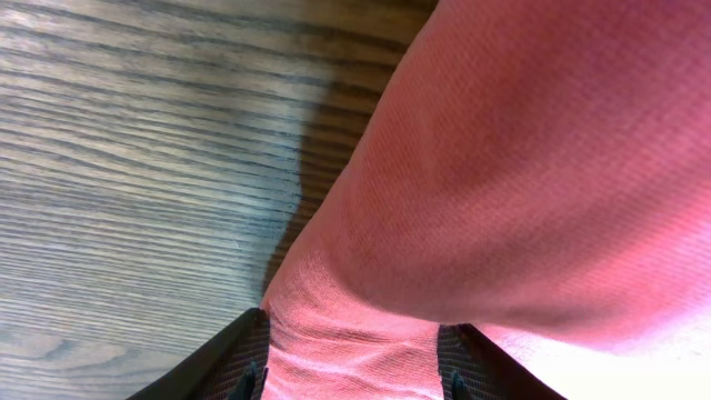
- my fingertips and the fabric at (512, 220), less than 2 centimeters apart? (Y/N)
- N
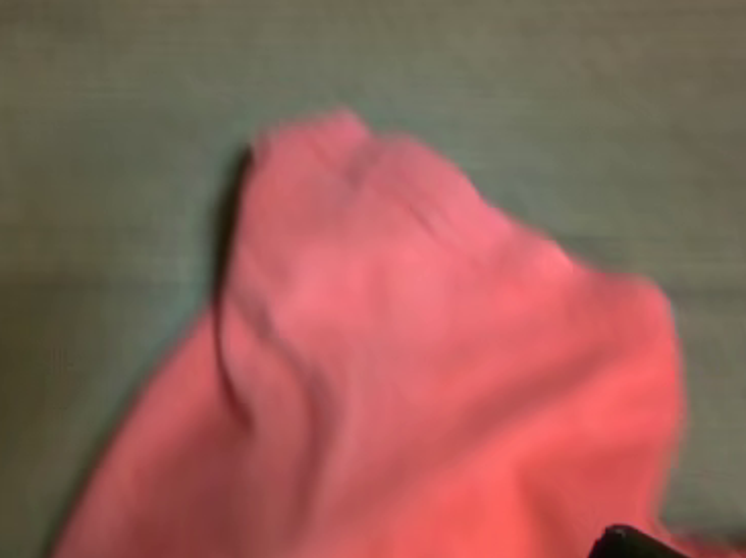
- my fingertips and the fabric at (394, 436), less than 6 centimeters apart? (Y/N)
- N
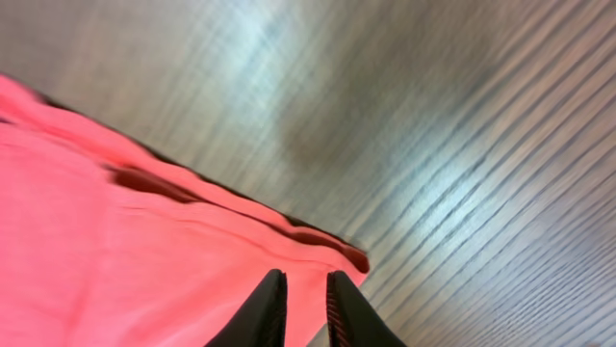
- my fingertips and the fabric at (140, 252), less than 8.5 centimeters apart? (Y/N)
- N
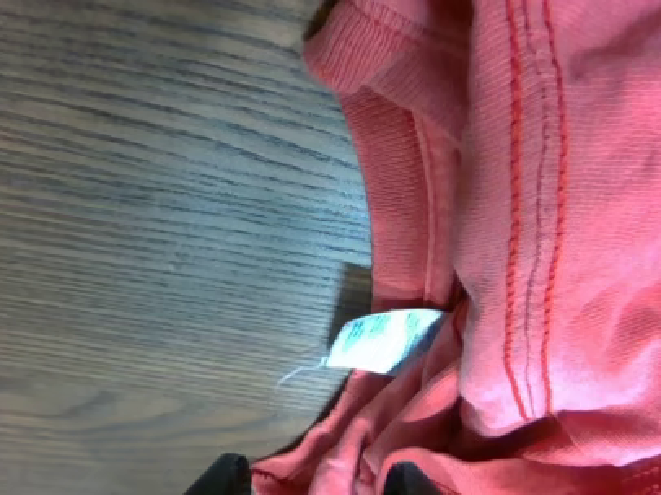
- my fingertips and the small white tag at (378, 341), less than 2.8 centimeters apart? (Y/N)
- N
